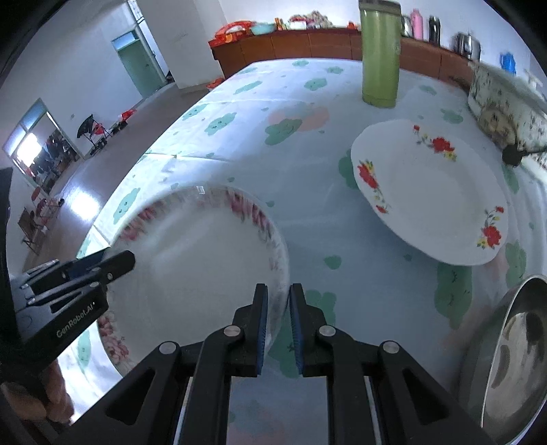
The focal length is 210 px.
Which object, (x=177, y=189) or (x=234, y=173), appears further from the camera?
(x=234, y=173)

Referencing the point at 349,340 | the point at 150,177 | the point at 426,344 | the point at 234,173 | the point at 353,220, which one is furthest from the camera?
the point at 150,177

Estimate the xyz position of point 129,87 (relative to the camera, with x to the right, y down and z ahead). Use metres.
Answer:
(-3.686, -3.716, 3.280)

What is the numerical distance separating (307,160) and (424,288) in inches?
6.83

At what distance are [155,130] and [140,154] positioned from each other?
0.556 m

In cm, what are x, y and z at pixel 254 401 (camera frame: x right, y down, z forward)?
(-1.6, 12.2, 11.9)

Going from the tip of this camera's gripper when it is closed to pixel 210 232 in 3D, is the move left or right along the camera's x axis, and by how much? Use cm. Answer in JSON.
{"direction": "left", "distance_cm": 5.7}

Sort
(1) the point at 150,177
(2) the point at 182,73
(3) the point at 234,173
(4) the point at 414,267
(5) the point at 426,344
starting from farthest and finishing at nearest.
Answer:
1. (2) the point at 182,73
2. (1) the point at 150,177
3. (3) the point at 234,173
4. (4) the point at 414,267
5. (5) the point at 426,344

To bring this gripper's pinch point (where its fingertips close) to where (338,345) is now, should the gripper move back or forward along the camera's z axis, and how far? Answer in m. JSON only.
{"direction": "back", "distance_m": 0.062}

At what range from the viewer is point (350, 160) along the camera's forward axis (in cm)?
20.9

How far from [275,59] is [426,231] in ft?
7.912

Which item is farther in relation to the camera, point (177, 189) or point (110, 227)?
point (110, 227)

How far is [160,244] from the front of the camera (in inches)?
7.04

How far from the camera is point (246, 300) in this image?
150 millimetres

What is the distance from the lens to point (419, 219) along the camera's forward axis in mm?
159

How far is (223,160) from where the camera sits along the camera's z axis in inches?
9.94

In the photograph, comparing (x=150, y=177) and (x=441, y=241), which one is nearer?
(x=441, y=241)

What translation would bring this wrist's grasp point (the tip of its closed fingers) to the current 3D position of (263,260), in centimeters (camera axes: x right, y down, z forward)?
(-1.0, -1.8, 2.3)

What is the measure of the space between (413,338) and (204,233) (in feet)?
0.624

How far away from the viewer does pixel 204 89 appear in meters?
2.783

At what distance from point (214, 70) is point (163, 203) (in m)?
3.460

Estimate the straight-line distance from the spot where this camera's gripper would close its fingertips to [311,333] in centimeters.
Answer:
5.4

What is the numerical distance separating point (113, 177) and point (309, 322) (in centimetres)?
306.3

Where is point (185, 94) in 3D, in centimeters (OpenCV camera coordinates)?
(-162.5, -254.1, 290.9)

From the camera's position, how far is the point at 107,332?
0.394 feet

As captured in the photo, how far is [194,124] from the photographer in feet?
1.100

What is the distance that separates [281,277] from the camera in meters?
0.131
